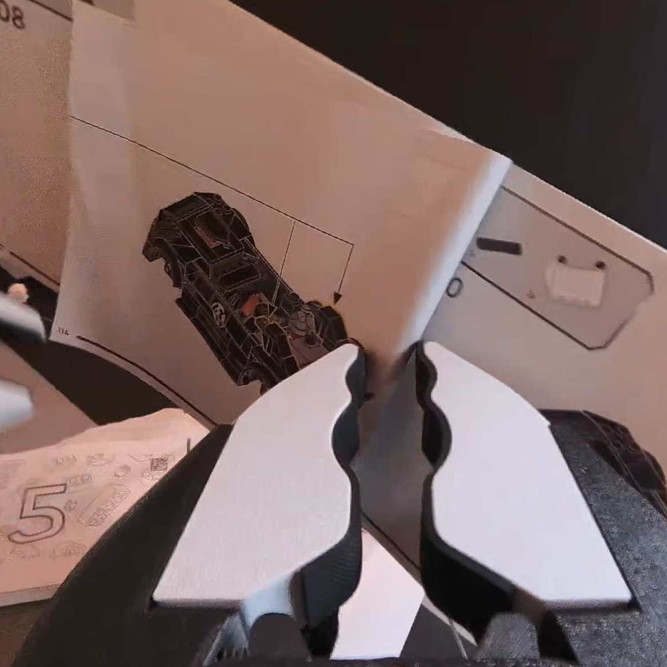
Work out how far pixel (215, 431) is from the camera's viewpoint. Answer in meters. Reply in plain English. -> Around 0.10m.
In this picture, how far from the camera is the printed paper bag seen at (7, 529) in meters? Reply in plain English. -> Approximately 0.30m.
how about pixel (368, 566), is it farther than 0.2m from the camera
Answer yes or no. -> yes
